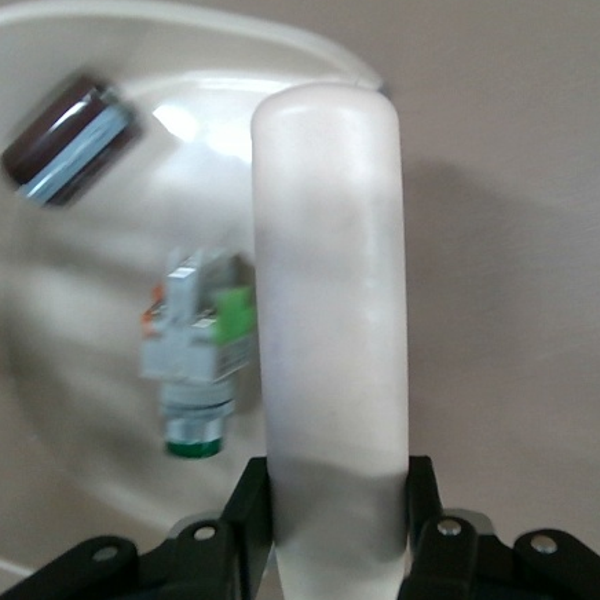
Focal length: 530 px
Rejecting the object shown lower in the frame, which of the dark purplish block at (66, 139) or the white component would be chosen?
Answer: the dark purplish block
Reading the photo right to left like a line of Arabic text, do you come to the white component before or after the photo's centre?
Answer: after
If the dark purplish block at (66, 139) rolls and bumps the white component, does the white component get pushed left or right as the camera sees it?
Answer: right
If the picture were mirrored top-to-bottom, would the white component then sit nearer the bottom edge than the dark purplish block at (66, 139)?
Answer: no
